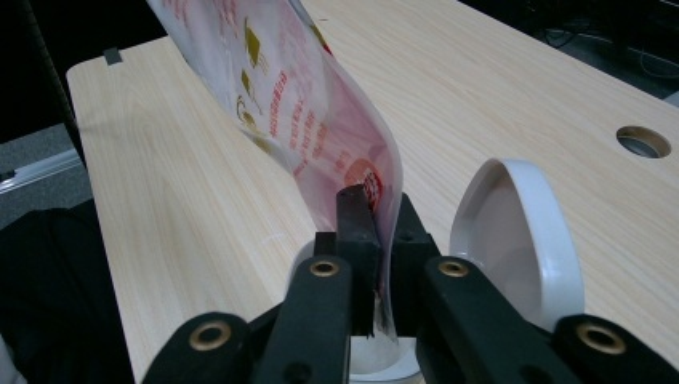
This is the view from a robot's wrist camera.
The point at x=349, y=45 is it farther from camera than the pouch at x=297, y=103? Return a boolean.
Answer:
true
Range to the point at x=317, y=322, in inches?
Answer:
2.3 inches
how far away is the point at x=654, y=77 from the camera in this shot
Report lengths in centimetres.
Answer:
140.8 centimetres
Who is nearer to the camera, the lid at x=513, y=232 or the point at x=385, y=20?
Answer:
the lid at x=513, y=232
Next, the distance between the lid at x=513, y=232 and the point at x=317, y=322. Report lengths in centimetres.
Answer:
9.8 centimetres
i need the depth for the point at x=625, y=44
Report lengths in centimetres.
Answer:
150.0 centimetres
